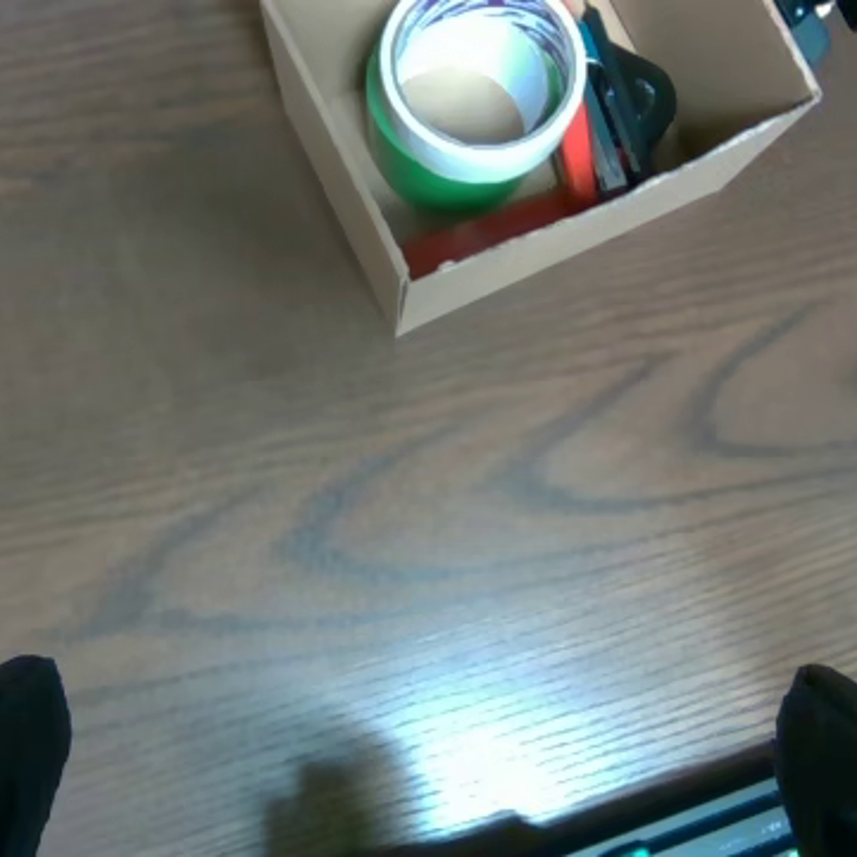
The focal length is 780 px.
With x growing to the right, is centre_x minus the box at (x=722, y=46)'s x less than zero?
yes
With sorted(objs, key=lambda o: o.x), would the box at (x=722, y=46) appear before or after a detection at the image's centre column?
after
